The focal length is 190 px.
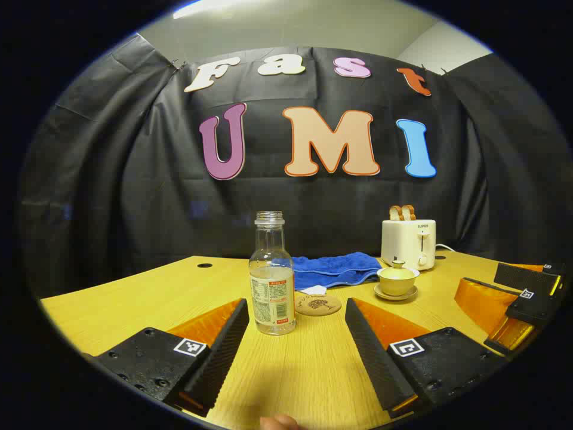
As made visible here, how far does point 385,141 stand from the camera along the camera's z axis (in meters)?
0.655

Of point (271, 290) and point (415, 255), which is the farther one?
point (415, 255)

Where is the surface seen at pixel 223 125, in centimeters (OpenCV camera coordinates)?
(-27.8, -43.8, 71.4)

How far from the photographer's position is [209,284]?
461 millimetres

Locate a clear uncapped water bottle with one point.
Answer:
(272, 278)

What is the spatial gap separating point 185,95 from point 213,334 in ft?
3.839

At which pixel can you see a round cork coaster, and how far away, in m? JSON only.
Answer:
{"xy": [317, 304], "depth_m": 0.328}

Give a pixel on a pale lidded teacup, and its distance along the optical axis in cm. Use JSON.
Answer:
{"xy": [397, 279], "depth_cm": 29.0}

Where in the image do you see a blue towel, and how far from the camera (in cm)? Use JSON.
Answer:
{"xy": [331, 270], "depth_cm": 48.0}

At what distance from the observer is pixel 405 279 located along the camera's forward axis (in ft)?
0.932

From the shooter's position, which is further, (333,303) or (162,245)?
(162,245)

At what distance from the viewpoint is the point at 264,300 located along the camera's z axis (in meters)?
0.227

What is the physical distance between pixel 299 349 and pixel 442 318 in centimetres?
24.1

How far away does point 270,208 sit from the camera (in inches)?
28.10

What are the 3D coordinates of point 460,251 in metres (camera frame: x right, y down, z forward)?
(0.798, 0.186, 0.590)

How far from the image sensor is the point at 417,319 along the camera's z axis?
0.699 feet

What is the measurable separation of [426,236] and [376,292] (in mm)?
277

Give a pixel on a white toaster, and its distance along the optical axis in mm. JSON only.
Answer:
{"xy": [409, 242], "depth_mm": 452}

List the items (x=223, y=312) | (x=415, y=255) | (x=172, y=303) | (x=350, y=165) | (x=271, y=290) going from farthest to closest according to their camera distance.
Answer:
(x=350, y=165) → (x=415, y=255) → (x=172, y=303) → (x=271, y=290) → (x=223, y=312)

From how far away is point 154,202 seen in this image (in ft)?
2.365

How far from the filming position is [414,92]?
2.063ft

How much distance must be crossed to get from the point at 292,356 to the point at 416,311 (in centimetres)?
23.3

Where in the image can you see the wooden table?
[310, 370]
